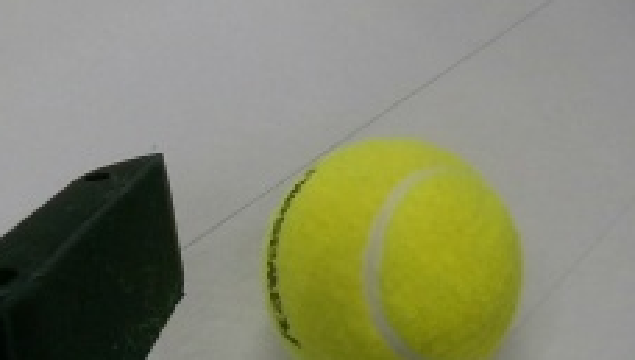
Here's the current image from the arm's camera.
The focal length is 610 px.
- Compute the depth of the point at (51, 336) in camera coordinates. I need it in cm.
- 6.9 cm
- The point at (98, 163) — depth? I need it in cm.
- 21.9 cm
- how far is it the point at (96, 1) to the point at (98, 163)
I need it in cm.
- 9.0 cm
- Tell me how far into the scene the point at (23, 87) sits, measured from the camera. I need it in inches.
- 9.5 in
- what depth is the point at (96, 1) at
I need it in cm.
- 27.5 cm
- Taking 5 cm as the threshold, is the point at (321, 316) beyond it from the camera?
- Yes
